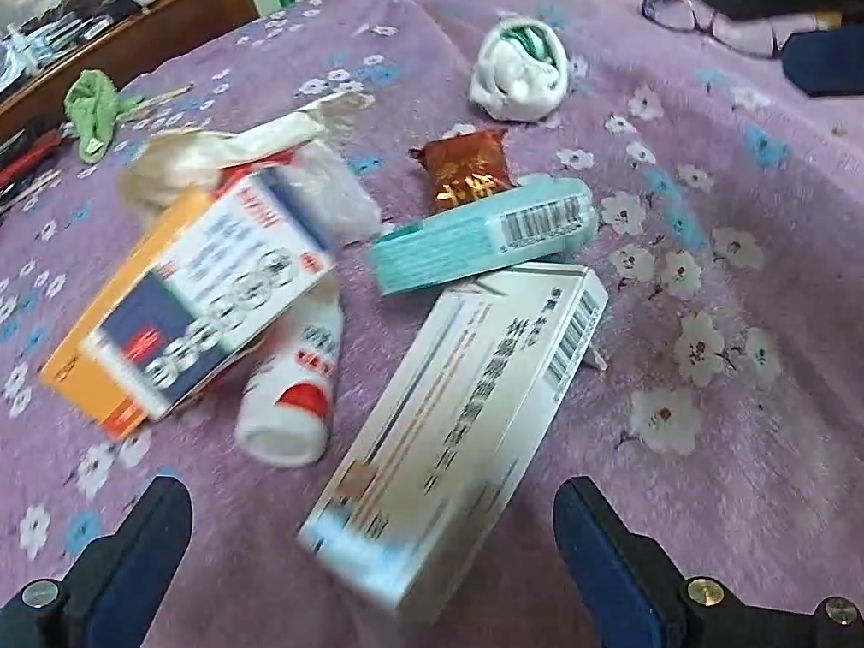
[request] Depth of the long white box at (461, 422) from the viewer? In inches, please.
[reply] About 5.5 inches from the camera.
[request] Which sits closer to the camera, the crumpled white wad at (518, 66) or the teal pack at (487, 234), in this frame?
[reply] It's the teal pack.
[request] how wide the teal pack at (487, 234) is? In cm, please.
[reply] I'd estimate 2.2 centimeters.
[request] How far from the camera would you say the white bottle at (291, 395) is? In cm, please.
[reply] Depth: 16.4 centimeters.
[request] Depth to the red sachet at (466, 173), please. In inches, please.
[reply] Estimated at 8.3 inches.
